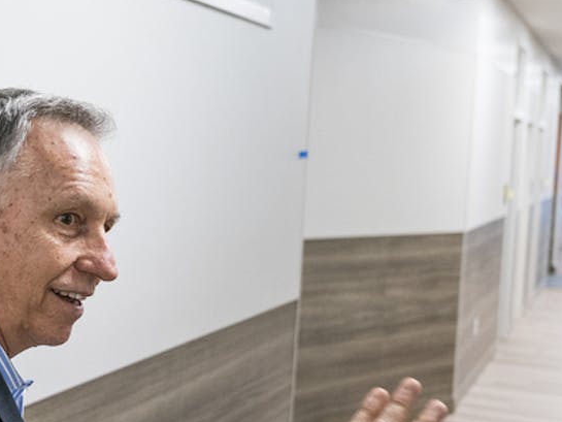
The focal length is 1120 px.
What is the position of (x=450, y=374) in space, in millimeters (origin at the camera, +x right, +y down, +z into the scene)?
(1221, 1186, 8205)

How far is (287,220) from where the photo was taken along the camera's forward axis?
13.6 feet

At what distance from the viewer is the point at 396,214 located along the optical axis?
754 cm

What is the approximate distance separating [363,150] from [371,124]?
0.59ft

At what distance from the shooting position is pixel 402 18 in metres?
7.57

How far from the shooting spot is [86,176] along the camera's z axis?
144cm

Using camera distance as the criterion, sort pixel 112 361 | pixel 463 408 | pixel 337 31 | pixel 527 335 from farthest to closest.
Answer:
pixel 527 335 > pixel 463 408 > pixel 337 31 > pixel 112 361

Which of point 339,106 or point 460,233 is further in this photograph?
point 460,233

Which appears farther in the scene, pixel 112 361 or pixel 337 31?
pixel 337 31

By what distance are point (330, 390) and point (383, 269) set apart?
3.04 feet

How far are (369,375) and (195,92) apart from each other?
454 cm

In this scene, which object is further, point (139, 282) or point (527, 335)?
point (527, 335)

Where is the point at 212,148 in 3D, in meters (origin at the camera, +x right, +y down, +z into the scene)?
(-0.20, -0.18, 3.28)

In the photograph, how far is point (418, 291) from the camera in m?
7.83

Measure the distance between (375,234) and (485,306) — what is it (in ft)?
9.59

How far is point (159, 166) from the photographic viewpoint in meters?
2.89

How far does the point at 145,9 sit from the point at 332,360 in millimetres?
4508

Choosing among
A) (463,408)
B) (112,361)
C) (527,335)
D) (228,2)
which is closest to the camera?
(112,361)

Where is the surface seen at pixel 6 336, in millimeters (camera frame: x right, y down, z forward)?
(-354, 162, 1415)

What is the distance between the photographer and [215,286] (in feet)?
11.1

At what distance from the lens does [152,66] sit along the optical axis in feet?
9.18

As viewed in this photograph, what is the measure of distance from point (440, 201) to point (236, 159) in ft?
15.6

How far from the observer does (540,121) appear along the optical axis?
1363 centimetres
